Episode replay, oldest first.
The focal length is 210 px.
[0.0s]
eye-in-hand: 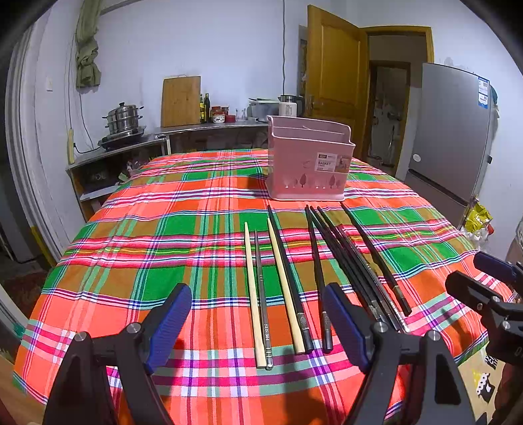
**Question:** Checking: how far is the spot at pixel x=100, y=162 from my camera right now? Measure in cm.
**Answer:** Somewhere near 110.6 cm.

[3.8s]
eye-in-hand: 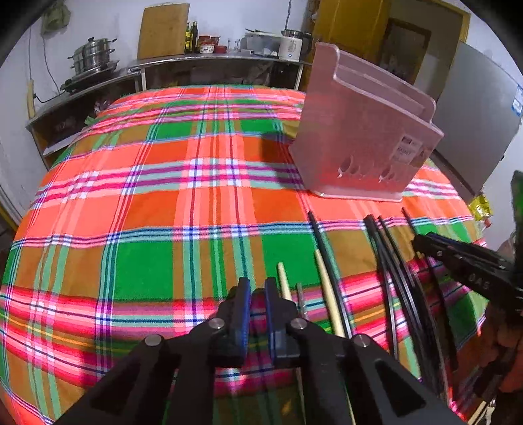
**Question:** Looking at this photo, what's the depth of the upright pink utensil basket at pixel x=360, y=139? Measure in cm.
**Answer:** The upright pink utensil basket at pixel x=360, y=139 sits about 15.6 cm away.

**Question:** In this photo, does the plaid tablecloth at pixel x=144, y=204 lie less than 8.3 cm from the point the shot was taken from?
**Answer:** No.

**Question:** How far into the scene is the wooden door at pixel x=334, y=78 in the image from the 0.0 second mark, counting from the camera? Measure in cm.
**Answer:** The depth is 153.3 cm.

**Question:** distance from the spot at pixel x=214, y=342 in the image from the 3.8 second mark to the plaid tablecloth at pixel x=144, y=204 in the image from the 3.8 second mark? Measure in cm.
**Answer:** Roughly 13.4 cm in a straight line.

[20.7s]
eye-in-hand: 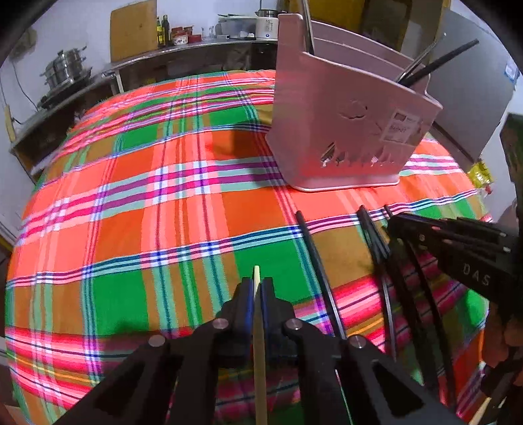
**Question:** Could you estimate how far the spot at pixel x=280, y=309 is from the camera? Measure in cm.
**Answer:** 8.6 cm, roughly.

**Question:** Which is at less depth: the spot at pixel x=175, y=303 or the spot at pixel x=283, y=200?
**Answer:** The spot at pixel x=175, y=303 is nearer.

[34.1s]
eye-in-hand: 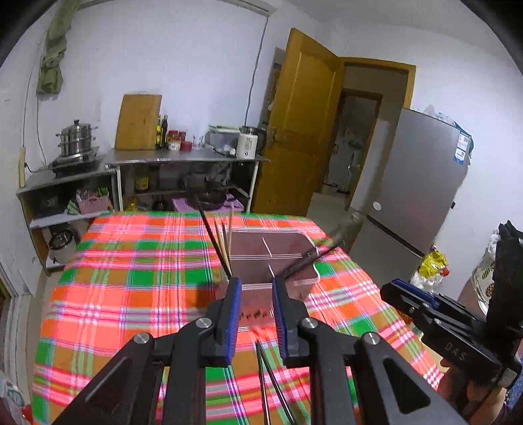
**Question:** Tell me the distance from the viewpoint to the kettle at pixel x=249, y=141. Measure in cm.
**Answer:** 143.9 cm.

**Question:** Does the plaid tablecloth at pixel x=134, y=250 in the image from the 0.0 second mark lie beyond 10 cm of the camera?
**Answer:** Yes.

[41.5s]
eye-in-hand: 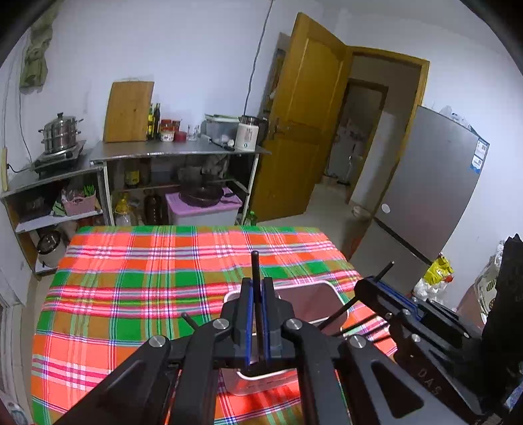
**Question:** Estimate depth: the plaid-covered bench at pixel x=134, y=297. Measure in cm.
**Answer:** It's about 29.1 cm away.

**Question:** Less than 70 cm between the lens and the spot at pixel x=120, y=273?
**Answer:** Yes.

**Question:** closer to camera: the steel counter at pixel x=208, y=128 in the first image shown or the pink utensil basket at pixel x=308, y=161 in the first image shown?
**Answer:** The nearer one is the pink utensil basket.

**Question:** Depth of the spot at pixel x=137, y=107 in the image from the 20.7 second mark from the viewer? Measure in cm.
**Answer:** 25.5 cm, roughly.

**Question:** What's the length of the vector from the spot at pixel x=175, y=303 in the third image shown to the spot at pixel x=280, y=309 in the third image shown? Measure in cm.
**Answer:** My estimate is 6.8 cm.

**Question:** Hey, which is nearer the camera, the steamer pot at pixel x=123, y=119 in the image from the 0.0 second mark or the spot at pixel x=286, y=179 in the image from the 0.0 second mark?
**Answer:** The spot at pixel x=286, y=179 in the image from the 0.0 second mark is closer to the camera.

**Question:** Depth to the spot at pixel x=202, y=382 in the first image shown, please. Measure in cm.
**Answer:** Estimated at 10.7 cm.

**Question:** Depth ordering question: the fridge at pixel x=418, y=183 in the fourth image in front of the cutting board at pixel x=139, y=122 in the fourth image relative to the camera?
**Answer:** Yes.

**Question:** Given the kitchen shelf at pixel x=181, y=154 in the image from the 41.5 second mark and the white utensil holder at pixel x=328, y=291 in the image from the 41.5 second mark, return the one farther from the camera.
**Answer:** It's the kitchen shelf.

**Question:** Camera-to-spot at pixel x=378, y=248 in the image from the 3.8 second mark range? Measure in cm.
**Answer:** That's 16.4 cm.

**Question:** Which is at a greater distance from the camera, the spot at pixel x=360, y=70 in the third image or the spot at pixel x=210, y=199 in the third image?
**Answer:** the spot at pixel x=210, y=199 in the third image

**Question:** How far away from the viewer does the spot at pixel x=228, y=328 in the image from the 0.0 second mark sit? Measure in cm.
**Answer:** Approximately 15.2 cm.

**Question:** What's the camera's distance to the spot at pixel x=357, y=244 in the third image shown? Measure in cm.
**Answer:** The depth is 14.6 cm.

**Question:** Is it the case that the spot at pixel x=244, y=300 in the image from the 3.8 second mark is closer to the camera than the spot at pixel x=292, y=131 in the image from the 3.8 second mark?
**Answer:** Yes.

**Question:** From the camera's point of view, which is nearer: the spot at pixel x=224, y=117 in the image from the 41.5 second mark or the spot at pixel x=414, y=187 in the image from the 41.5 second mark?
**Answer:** The spot at pixel x=414, y=187 in the image from the 41.5 second mark is closer to the camera.

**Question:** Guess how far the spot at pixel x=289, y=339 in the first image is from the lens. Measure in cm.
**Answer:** 14.6 cm.

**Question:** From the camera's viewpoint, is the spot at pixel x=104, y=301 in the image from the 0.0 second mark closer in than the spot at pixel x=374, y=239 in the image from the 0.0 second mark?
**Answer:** Yes.

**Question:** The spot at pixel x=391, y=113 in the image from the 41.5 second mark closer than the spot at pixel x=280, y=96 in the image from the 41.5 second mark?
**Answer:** No.

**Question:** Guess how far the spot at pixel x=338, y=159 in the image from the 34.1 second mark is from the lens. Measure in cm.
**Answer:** 371.6 cm from the camera.

